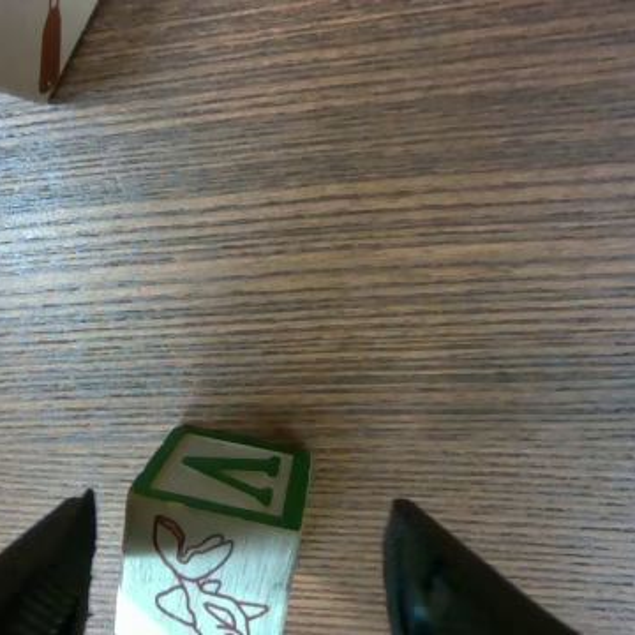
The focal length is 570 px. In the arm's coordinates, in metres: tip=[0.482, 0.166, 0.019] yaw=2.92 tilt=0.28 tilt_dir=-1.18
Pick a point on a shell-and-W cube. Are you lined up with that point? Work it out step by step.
Shell-and-W cube: at (219, 491)
Where the gripper would land: (238, 526)
Gap right in the image ≈ -0.005 m
Gap up in the image ≈ 0.003 m
Image right, in the arm's axes = (cos(yaw), sin(yaw)) = (cos(2.92), sin(2.92)) = (-0.976, 0.220)
Image up, in the arm's axes = (-sin(yaw), cos(yaw)) = (-0.220, -0.976)
Move = gap right · image right + gap up · image up = -0.005 · (-0.976, 0.220) + 0.003 · (-0.220, -0.976) = (0.004, -0.004) m
Goal = tip + move = (0.482, 0.166) + (0.004, -0.004) = (0.486, 0.162) m
Length of the move = √(0.004² + (-0.004)²) = 0.006 m
Lined up (within 0.02 m)? 0.006 < 0.02, so yes
